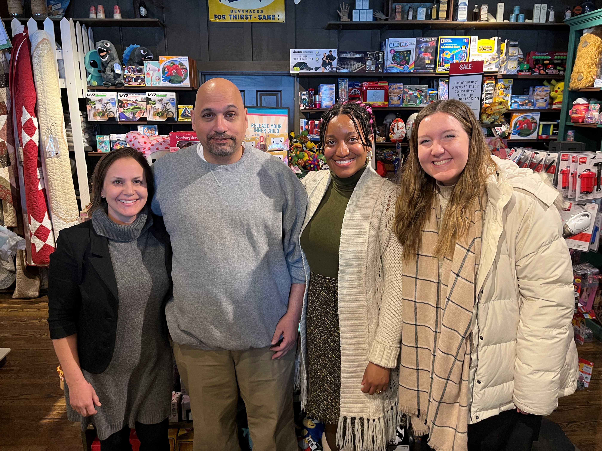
- What is the true 3D distance from the surface at (250, 355) to the gray dinosaur plush near (110, 64)?
- About 232 cm
- Estimate depth: the rolled blazer sleeve near (62, 291).
- About 183 cm
- What distance is the gray dinosaur plush near (110, 64) from the camera at?
- About 351 cm
- What's the z-distance of the surface at (145, 38) from the camera?
- About 370 cm
